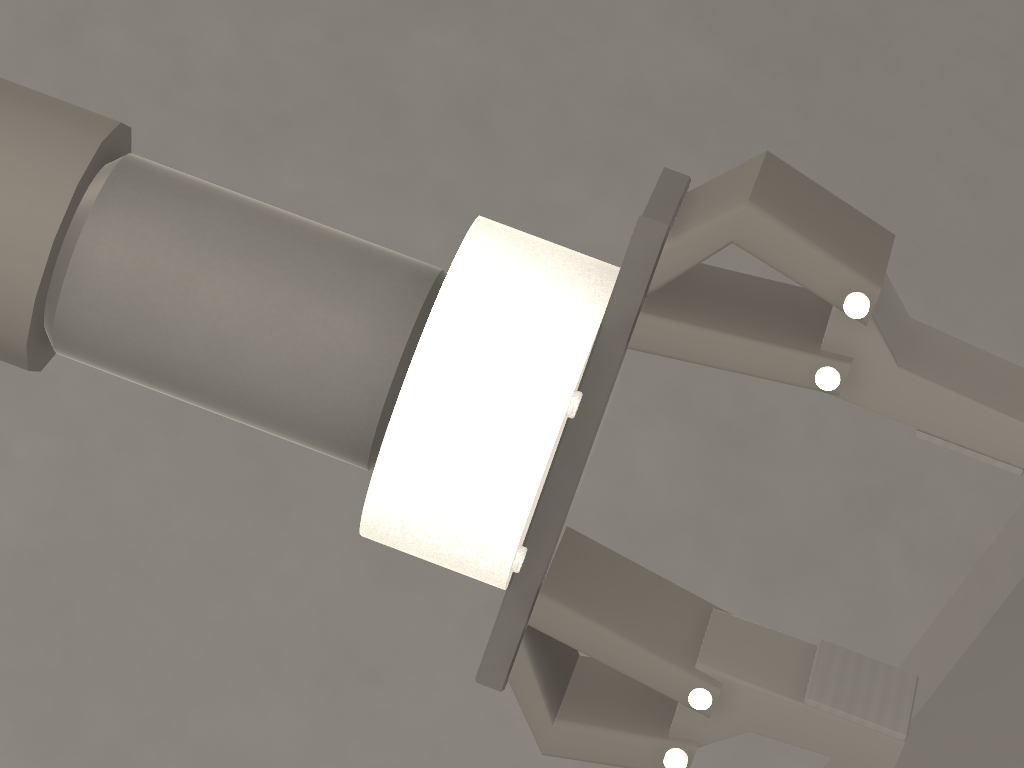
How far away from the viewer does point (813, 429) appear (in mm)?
1998

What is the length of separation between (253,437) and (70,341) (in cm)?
130.9

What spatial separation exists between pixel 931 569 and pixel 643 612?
54.58 inches

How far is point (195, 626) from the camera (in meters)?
1.81

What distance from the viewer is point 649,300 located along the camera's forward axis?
1.848 ft

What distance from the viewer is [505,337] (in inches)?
21.98

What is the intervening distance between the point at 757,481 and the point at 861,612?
10.6 centimetres

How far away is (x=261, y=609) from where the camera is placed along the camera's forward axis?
1823 millimetres

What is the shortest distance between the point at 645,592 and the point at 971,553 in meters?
1.40

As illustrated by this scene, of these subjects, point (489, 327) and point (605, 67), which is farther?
point (605, 67)

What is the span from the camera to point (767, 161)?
0.56m

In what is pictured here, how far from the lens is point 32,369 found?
0.59 m

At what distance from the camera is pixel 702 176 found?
6.860ft

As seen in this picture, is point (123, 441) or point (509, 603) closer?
point (509, 603)

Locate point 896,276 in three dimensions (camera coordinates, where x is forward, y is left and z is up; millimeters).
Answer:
(2086, -255, 71)

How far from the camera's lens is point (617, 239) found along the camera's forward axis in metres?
2.04

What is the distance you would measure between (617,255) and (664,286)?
1.47 meters

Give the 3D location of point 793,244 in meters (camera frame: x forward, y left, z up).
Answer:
(0.547, -0.049, 0.024)

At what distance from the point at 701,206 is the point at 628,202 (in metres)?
1.50

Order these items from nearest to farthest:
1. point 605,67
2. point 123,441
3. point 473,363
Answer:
point 473,363 < point 123,441 < point 605,67

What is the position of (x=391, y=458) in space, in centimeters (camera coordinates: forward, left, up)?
(56.1, 2.1, -1.3)

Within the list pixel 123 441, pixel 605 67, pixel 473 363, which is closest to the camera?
pixel 473 363

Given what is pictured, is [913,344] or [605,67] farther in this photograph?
[605,67]
